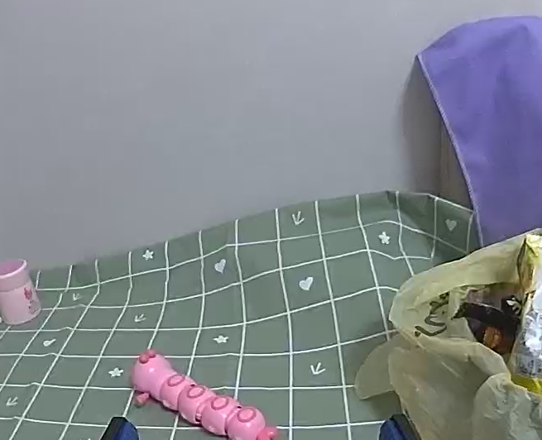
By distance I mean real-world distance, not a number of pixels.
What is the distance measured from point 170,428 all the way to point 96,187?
33.1 centimetres

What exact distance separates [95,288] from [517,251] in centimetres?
48.3

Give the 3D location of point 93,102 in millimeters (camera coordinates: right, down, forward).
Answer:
(-206, -144, 569)

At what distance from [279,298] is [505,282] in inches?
9.17

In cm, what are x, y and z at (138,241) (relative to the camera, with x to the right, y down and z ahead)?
(-16.6, 2.4, 63.0)

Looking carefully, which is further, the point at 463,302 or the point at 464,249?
the point at 464,249

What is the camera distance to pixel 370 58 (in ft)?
1.785

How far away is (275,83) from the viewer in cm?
55.9

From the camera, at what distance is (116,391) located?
0.435 metres

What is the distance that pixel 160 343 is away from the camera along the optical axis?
50.6 cm

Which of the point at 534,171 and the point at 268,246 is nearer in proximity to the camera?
the point at 534,171

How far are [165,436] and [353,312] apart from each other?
213 mm

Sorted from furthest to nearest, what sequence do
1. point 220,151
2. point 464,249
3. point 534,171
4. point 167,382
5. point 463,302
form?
1. point 220,151
2. point 464,249
3. point 534,171
4. point 167,382
5. point 463,302

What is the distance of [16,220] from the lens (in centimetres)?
62.3

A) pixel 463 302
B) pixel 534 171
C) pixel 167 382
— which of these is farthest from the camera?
pixel 534 171

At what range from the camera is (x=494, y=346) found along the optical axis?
34.5 centimetres

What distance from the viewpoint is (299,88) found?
0.559 m

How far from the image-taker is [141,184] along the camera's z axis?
0.604 metres

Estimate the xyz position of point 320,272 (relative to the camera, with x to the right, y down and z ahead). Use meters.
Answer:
(0.051, 0.053, 0.523)

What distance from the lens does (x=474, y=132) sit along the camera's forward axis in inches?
19.79

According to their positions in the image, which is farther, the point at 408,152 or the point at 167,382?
the point at 408,152

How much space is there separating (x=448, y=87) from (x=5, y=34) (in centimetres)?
50.8

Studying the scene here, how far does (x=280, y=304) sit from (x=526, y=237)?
0.260 metres
